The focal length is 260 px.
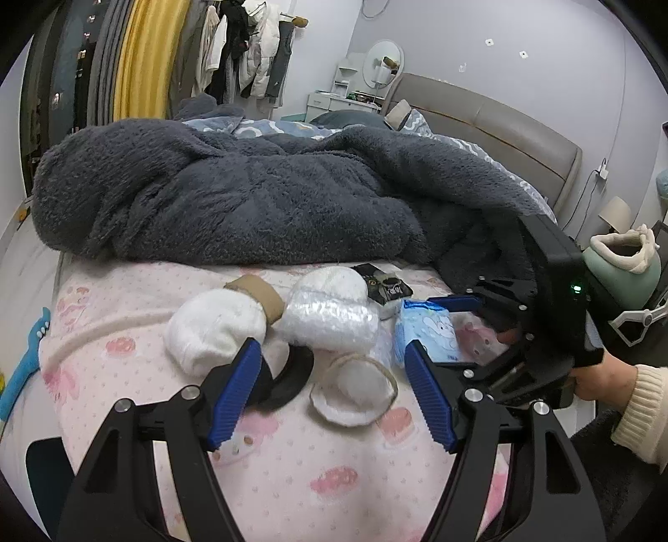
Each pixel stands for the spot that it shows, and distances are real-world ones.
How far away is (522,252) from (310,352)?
25.3 cm

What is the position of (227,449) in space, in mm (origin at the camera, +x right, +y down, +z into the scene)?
(-63, 104, 119)

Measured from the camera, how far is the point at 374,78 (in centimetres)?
164.4

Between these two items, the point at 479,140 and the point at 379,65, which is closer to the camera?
the point at 479,140

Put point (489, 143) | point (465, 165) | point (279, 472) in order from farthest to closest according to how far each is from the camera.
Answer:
point (489, 143)
point (465, 165)
point (279, 472)

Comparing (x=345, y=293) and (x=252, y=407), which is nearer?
(x=252, y=407)

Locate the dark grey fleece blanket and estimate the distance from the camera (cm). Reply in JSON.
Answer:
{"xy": [251, 200], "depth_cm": 27.7}

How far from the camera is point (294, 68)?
171.7cm

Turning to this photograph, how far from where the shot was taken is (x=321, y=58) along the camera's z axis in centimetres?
177.1

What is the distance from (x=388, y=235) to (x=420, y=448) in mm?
238

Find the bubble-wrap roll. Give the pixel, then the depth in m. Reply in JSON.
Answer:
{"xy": [330, 321], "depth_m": 0.156}

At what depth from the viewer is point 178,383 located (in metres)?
0.143

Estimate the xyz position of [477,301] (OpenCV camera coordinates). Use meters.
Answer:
(0.141, 0.024, 0.222)

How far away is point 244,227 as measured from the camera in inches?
9.92

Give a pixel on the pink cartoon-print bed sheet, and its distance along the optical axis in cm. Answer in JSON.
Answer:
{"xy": [317, 467], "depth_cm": 12.4}

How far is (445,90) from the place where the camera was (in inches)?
55.51

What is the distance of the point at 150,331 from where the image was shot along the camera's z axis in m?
0.165

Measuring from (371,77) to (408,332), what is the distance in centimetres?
250.2

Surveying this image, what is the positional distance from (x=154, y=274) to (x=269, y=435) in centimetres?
18.9

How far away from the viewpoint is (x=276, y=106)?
1.658 m
